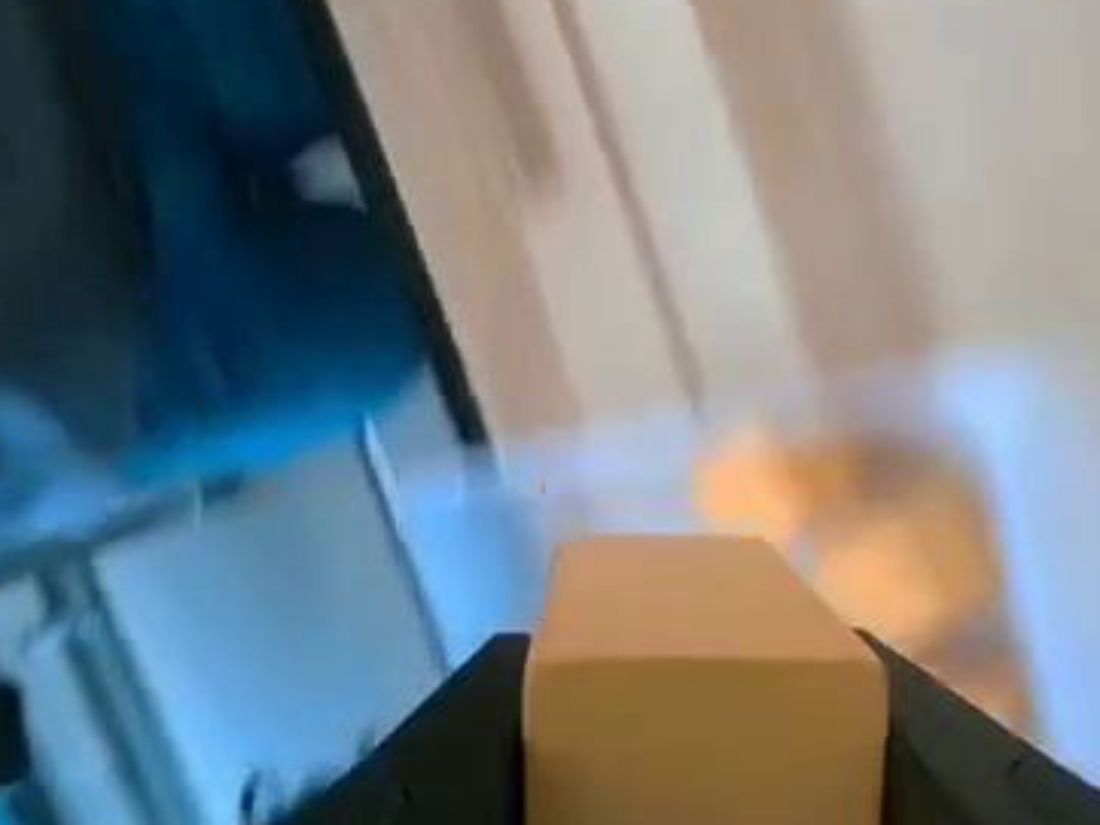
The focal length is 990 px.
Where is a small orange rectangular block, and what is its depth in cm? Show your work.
Position in the image: (705, 796)
Endpoints: (526, 759), (885, 775)
Size in the image = sqrt((885 - 526)^2 + (775 - 759)^2) = 359 px
Real size: about 2.8 cm
Depth = focal length * real size / size in the image = 990 * 2.8 / 359 = 7.7 cm
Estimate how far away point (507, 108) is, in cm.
30.0
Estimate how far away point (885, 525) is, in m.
0.26
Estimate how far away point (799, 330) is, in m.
0.26
